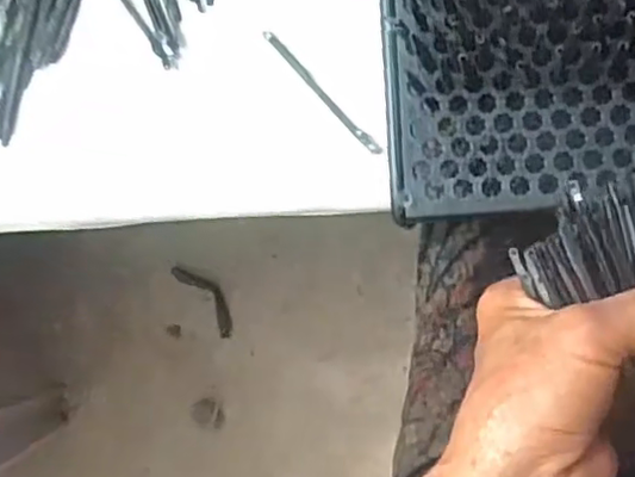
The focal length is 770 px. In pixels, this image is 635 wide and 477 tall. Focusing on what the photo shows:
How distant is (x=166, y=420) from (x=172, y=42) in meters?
0.699

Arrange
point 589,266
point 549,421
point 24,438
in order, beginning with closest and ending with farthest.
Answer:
point 549,421, point 589,266, point 24,438

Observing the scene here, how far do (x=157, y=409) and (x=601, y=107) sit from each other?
0.840 m

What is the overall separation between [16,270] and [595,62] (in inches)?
33.90

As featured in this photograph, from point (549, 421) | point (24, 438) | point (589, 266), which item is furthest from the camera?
point (24, 438)

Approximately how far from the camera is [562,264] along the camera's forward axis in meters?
0.276

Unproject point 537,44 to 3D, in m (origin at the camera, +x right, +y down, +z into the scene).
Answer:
(0.092, -0.080, 0.313)

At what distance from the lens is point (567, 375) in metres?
0.249

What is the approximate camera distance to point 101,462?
1048 mm

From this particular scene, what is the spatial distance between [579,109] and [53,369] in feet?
2.892

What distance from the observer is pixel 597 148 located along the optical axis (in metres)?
0.306

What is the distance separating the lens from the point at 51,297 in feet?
3.355

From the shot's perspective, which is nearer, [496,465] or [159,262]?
[496,465]

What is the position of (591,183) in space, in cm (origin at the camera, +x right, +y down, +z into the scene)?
(11.3, -2.3, 30.6)

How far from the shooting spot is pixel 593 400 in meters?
0.249

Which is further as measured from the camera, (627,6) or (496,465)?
(627,6)

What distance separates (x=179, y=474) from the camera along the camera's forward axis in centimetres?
103.7

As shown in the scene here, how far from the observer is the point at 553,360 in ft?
0.829

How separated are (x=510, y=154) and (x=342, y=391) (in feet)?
2.319

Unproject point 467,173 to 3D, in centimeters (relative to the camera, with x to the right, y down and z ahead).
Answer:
(6.3, -2.7, 31.9)

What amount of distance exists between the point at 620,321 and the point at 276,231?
0.755 m

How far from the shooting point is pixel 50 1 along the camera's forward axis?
0.447 metres
